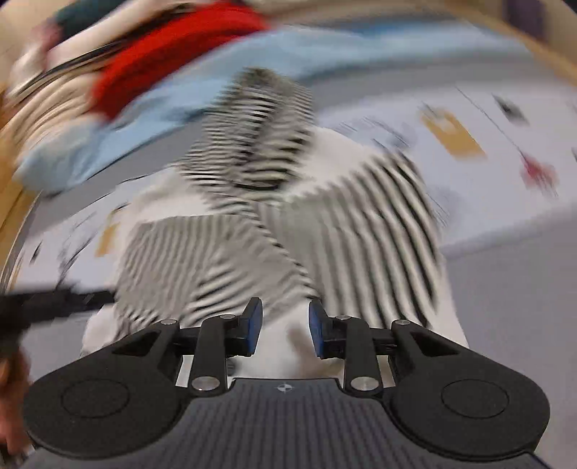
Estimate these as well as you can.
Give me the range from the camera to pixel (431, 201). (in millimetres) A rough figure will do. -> 263 mm
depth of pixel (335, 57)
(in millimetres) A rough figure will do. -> 485 mm
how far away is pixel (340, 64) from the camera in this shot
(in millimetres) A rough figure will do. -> 490 mm
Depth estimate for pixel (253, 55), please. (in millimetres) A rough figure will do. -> 517 mm
